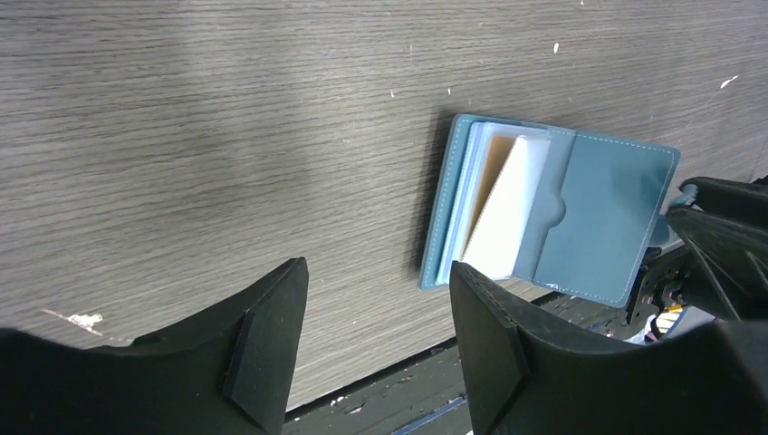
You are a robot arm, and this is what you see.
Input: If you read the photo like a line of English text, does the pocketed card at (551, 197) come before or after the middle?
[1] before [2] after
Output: 2
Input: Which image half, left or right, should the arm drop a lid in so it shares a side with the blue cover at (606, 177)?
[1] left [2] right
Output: 2
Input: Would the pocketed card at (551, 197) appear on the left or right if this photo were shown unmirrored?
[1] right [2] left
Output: 1
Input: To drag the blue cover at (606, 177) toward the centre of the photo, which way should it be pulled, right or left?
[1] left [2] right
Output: 1
